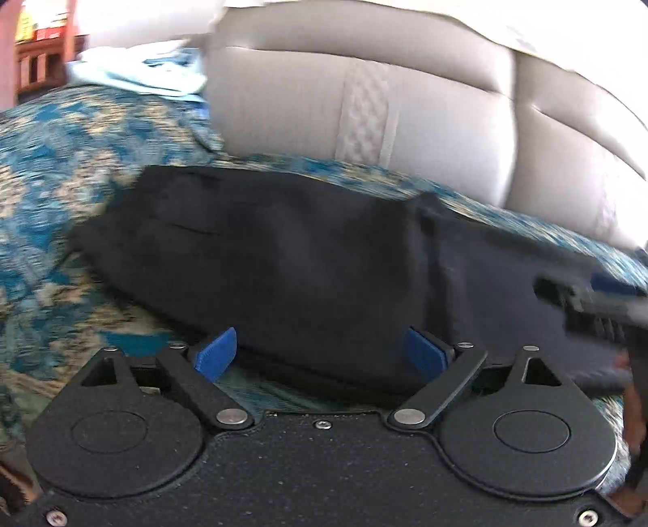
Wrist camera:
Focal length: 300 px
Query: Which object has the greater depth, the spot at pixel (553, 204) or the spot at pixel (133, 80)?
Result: The spot at pixel (553, 204)
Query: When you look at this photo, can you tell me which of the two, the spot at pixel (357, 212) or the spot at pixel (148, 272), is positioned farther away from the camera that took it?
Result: The spot at pixel (357, 212)
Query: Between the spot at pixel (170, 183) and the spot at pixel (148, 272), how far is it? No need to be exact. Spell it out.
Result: Twelve centimetres
